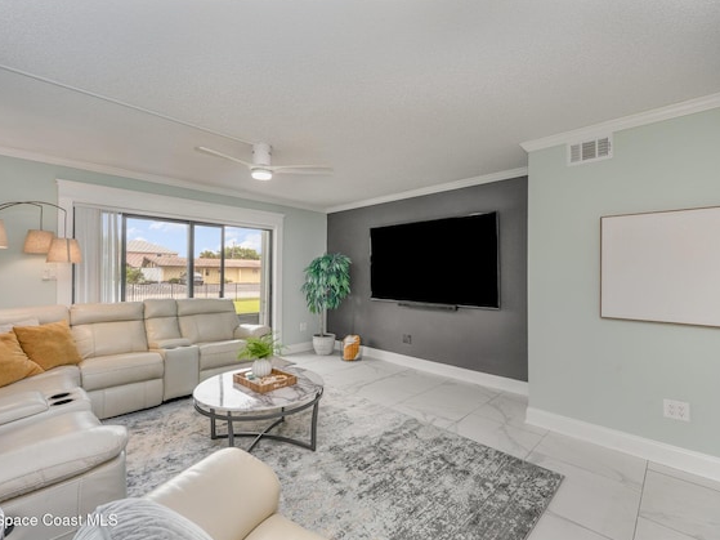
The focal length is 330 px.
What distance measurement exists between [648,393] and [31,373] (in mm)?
4748

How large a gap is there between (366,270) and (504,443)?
3.32 m

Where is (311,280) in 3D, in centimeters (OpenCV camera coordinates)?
(-83, 18, 551)

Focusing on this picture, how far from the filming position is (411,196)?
490cm

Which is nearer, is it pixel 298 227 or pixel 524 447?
pixel 524 447

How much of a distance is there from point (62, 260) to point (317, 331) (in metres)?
3.79

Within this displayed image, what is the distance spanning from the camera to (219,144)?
3071mm

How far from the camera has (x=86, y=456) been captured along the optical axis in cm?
130

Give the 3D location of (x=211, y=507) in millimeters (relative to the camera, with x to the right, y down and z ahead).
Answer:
(-488, 780, 1074)

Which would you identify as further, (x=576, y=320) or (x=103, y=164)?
(x=103, y=164)

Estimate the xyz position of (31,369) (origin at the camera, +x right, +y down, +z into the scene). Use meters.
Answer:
(-2.60, 0.78, 2.55)

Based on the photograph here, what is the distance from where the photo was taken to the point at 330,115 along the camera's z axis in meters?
2.52

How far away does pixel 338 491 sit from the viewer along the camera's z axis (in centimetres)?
205

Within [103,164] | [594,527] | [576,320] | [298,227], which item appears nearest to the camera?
[594,527]

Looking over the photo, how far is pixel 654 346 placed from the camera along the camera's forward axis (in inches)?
97.5

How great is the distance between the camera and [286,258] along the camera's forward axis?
18.2 feet

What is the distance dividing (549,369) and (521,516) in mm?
1430

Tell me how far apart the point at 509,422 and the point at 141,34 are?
153 inches

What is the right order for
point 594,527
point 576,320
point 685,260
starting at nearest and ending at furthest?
point 594,527 < point 685,260 < point 576,320

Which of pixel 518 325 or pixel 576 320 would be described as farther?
pixel 518 325

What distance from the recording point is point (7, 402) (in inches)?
78.6

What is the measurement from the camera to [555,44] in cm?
175

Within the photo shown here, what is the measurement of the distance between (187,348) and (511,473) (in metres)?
3.17
